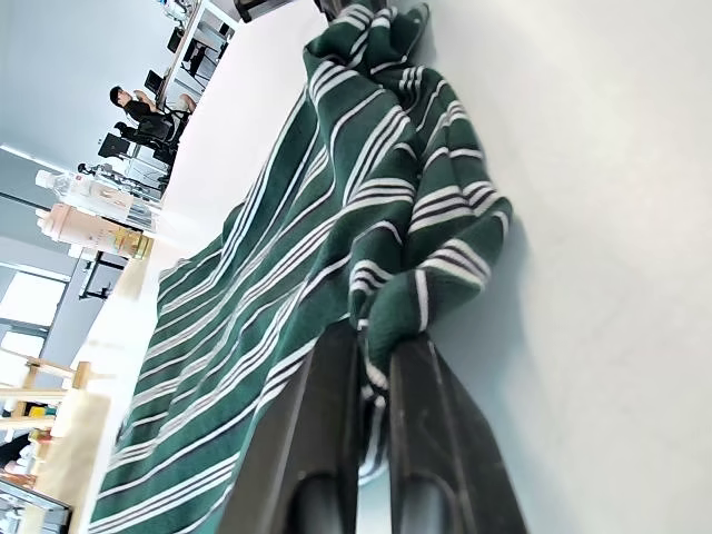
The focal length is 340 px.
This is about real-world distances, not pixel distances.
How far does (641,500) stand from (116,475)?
28.5 cm

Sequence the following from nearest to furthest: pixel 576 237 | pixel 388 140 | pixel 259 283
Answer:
pixel 576 237, pixel 388 140, pixel 259 283

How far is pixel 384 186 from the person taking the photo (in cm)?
11.3

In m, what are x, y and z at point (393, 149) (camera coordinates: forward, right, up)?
(0.122, 0.010, 0.051)

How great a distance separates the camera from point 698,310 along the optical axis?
74mm

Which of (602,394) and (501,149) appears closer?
(602,394)

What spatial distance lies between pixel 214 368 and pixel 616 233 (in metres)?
0.199

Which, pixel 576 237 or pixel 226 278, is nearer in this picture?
pixel 576 237

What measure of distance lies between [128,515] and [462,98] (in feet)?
0.909

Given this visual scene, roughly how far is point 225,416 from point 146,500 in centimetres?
7.8

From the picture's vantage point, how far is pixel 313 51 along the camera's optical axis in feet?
0.581

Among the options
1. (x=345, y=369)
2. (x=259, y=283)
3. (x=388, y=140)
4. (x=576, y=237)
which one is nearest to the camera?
(x=345, y=369)

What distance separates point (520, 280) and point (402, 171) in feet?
0.172

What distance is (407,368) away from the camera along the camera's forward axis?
0.218 ft

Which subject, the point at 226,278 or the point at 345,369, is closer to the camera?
the point at 345,369

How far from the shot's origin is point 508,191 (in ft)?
0.367

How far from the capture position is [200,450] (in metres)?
0.159

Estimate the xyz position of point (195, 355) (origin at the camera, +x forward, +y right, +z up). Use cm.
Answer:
(24.6, -12.4, -4.7)

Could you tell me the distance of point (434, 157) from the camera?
0.371 feet

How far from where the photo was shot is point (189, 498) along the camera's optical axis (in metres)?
0.155

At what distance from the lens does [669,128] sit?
88 mm

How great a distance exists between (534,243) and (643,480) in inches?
2.48

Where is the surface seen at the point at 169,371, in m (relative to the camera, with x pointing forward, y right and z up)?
(0.264, -0.153, -0.062)
